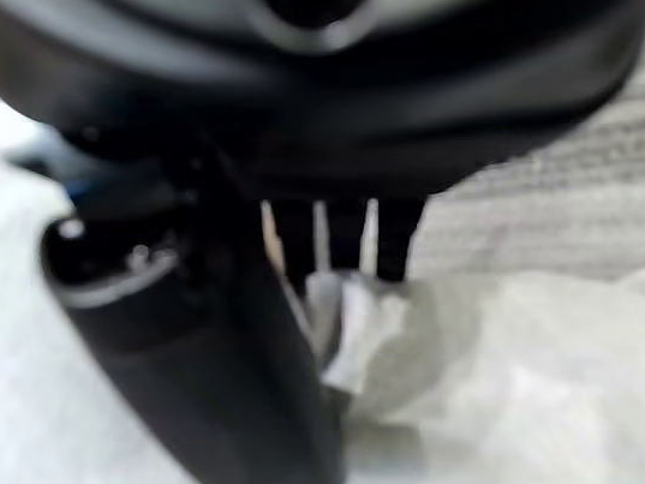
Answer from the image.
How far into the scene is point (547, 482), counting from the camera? 9.6 cm
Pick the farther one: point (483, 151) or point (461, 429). point (461, 429)
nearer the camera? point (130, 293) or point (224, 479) point (130, 293)
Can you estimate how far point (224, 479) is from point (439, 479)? 6.8 cm
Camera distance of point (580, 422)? 10.2 cm
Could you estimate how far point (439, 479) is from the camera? 10.4 cm
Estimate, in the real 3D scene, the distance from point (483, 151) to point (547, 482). 9.9 cm
